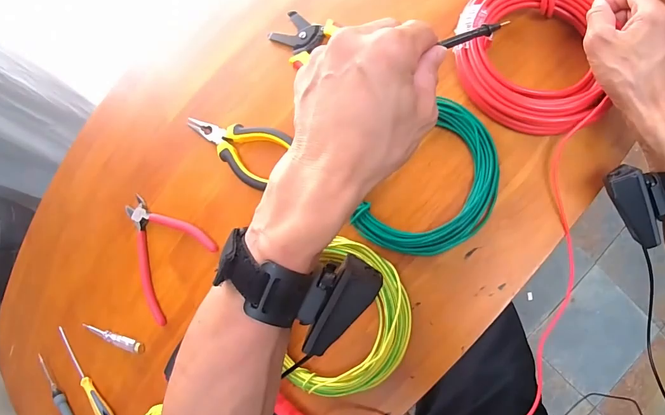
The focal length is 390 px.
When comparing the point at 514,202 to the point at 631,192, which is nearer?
the point at 631,192

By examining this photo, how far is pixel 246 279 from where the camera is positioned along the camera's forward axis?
0.21 metres

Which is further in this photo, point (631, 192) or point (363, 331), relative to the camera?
point (363, 331)

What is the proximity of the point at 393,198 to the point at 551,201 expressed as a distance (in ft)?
0.47

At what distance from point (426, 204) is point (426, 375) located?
0.15 meters

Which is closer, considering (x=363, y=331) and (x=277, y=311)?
(x=277, y=311)

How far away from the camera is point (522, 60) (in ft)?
1.09

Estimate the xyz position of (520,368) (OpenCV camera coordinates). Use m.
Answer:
(0.260, 0.238, 0.480)

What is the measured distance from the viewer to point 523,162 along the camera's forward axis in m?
0.31

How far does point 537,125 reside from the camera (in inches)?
11.70

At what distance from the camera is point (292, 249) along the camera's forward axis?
0.21 m

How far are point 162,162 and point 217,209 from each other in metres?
0.11

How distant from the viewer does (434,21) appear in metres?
0.37

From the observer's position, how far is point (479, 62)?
0.31 meters

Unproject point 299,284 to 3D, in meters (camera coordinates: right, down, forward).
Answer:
(-0.020, 0.043, 0.218)

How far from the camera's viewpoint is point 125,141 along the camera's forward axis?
1.557 feet

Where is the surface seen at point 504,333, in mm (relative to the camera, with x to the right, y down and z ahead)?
(245, 189, 510)

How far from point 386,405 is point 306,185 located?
21.2cm

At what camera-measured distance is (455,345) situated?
299 mm

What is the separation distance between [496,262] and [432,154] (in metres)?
0.11

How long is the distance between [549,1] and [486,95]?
0.429ft
